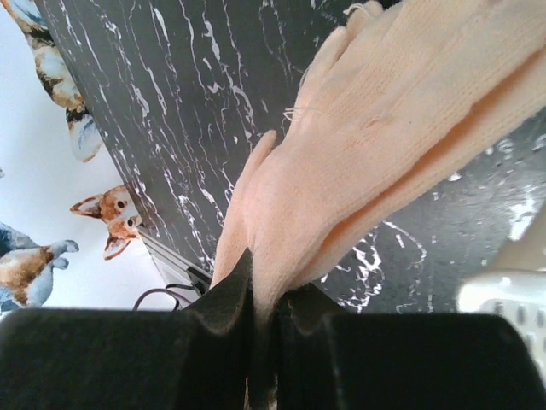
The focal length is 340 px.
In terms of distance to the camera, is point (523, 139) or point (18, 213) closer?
point (523, 139)

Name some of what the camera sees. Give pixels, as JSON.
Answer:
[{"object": "cream glove", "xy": [383, 128]}]

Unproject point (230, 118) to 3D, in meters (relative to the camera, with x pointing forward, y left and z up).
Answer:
(0.297, 0.038, 0.080)

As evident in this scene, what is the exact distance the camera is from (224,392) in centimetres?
5.1

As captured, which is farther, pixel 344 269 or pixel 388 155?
pixel 344 269

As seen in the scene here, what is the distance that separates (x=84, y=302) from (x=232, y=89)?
0.650 meters

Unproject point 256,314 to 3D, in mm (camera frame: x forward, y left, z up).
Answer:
(73, 4, -23)

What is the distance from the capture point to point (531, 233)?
0.167m

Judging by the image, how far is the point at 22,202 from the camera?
1.937 feet

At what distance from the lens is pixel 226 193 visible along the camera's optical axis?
1.226 ft

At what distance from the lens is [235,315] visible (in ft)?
0.233

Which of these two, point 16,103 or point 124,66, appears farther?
point 16,103

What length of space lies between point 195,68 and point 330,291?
24.2 centimetres

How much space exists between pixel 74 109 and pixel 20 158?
0.416 ft

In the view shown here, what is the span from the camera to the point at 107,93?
1.558 feet

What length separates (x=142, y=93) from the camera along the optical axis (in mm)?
396

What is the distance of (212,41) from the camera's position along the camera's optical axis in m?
0.261

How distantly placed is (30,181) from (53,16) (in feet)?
0.929
